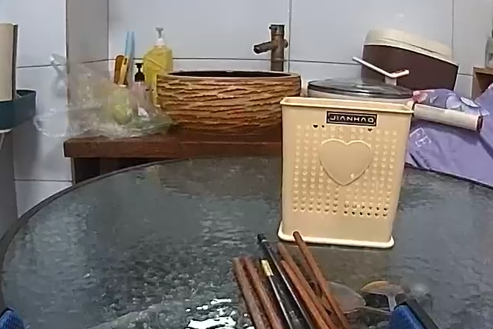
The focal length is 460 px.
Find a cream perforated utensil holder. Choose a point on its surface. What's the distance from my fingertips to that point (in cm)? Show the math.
Where the fingertips would meet: pixel (207, 294), depth ≈ 13.1 cm
Cream perforated utensil holder: pixel (341, 147), depth ≈ 45.9 cm
Ahead = object depth − fingertip depth = 45.9 − 13.1 = 32.8 cm
Right of the fingertips ≈ 13.9 cm
Down from the fingertips ≈ -6.5 cm
Total distance = √(ahead² + right² + down²) = √(32.8² + 13.9² + (-6.5)²) = 36.2 cm
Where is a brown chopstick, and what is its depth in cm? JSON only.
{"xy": [304, 290], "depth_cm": 38.5}
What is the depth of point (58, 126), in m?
1.03
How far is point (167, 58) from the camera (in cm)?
137.8
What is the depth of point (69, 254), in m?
0.47
